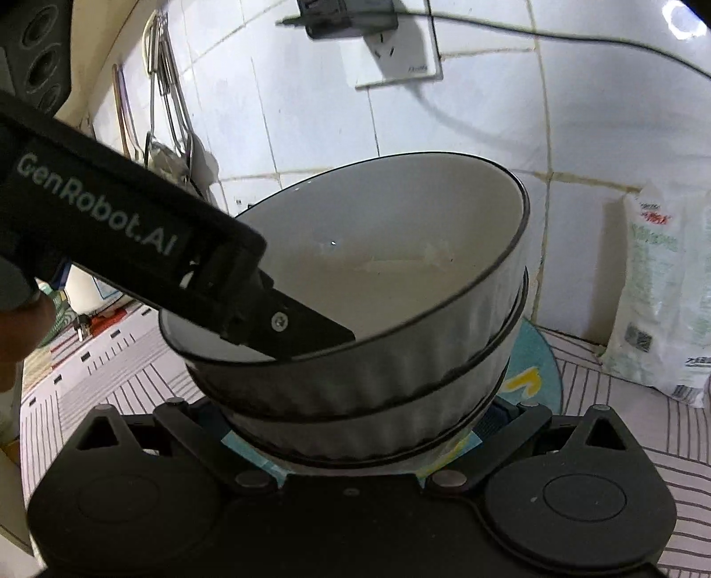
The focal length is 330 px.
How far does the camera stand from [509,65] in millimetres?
158

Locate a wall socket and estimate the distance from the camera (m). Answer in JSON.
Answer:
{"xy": [391, 45], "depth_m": 0.191}

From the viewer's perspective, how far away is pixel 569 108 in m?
0.151

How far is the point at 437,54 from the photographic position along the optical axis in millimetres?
182

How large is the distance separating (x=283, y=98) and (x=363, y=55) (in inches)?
4.55

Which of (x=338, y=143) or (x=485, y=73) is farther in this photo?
(x=338, y=143)

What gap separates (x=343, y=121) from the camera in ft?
0.880

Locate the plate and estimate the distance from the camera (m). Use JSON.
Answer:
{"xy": [533, 378], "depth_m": 0.156}

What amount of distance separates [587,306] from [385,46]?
259 millimetres

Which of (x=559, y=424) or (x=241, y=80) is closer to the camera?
(x=559, y=424)

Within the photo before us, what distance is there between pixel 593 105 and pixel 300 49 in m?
0.258

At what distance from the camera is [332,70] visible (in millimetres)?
239

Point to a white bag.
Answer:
(657,303)

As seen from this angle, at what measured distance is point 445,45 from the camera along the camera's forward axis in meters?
0.174

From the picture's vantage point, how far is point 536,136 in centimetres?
17.8

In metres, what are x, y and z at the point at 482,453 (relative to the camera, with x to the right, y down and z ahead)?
(0.029, 0.032, 0.065)

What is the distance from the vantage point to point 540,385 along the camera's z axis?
0.149 metres

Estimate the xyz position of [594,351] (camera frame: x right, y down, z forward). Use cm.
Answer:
(19.2, 3.4, 21.0)

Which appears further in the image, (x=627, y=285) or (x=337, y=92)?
(x=337, y=92)

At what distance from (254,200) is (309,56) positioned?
219 mm
